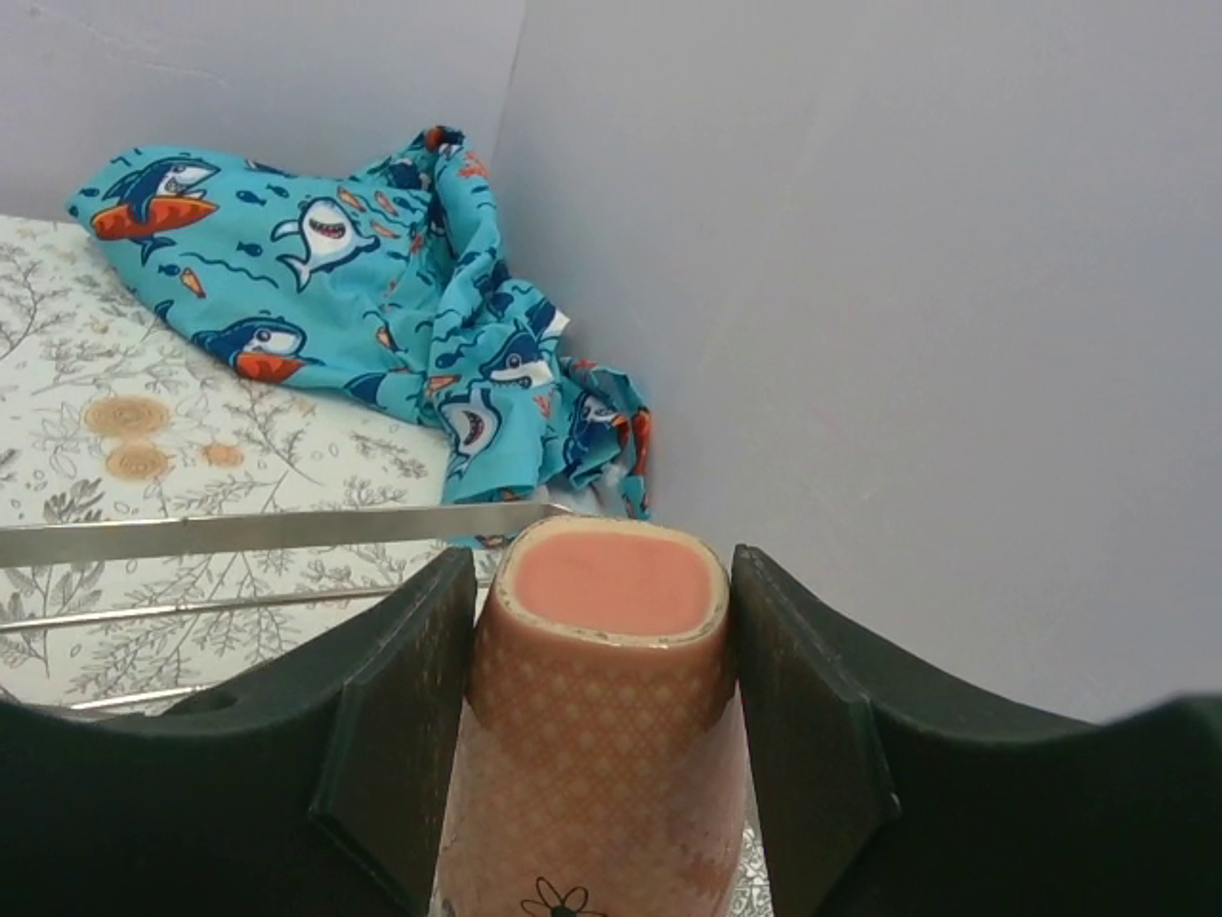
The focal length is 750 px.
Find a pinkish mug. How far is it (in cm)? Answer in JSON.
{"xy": [600, 782], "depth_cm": 11.8}
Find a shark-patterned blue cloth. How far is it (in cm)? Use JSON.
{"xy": [367, 287], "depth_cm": 50.5}
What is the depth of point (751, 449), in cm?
37.4
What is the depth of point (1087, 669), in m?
0.235
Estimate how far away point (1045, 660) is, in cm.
24.7
